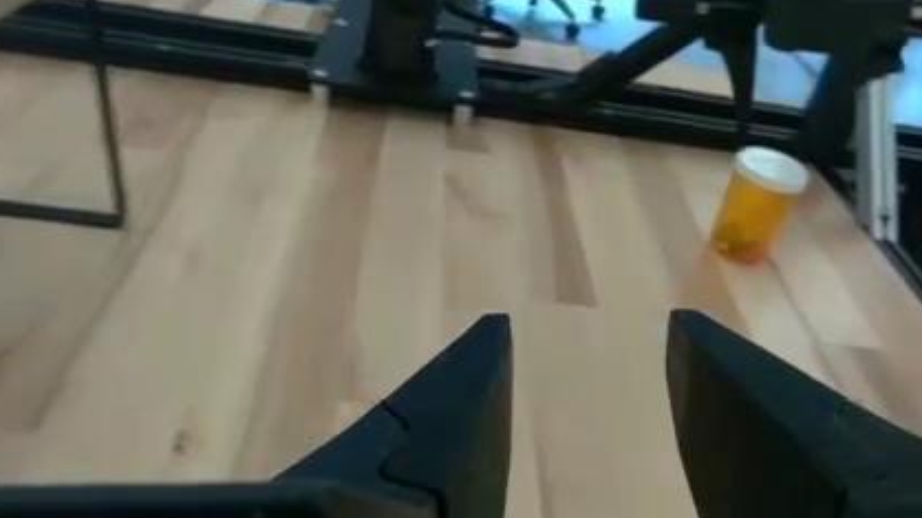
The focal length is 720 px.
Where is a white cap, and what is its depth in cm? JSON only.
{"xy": [768, 168], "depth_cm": 44.3}
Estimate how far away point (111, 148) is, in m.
0.350
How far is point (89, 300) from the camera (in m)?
0.330
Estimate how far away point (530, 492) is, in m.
0.293
